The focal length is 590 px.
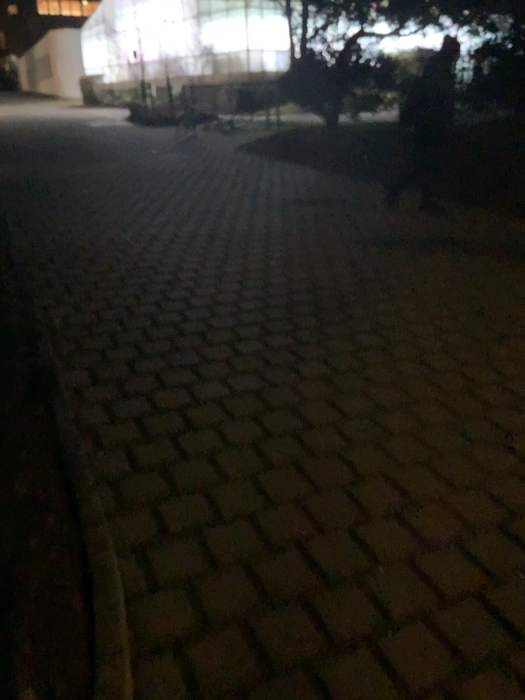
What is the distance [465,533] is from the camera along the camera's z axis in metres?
2.08

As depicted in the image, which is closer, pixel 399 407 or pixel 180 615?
pixel 180 615

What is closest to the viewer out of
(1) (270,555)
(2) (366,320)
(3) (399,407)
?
(1) (270,555)

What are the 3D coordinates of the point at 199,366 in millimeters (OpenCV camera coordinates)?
(-331, 129, 3186)

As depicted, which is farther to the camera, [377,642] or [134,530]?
[134,530]

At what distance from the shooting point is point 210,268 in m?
4.77

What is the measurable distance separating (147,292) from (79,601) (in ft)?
9.06

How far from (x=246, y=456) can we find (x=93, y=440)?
0.65 m

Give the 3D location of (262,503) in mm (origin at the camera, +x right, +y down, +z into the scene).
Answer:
(4, 594, 2193)

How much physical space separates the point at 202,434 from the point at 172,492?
411 mm

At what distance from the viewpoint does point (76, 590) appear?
174 centimetres

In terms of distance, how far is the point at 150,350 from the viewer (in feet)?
11.0

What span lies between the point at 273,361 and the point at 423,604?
1.68 meters

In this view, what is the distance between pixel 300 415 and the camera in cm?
276

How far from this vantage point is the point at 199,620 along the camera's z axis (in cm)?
172

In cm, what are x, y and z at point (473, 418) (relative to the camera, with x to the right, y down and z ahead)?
(98, 35, 276)

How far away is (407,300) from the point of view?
4.16m

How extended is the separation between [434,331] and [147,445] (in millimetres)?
2020

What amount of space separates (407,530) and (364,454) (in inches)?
18.2

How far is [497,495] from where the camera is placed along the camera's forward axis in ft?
7.43

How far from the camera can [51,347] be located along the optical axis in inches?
131

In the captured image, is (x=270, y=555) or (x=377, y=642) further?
(x=270, y=555)

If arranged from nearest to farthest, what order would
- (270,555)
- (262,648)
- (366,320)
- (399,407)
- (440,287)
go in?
(262,648) → (270,555) → (399,407) → (366,320) → (440,287)
